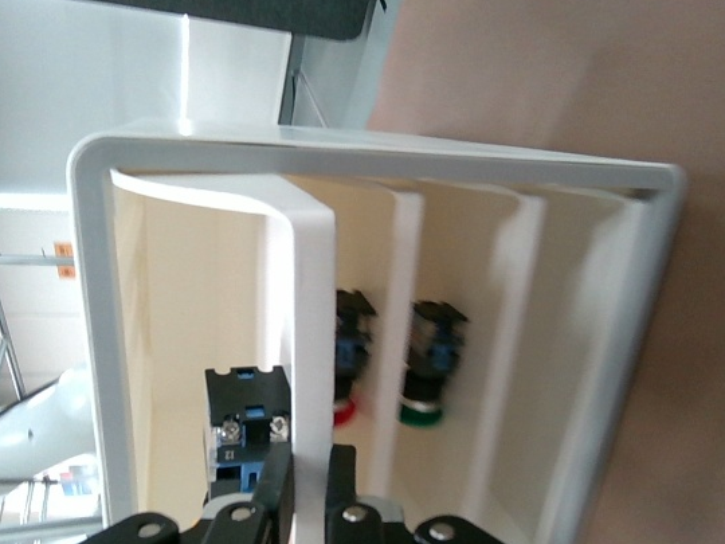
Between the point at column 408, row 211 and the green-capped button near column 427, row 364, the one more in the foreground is the point at column 408, row 211.
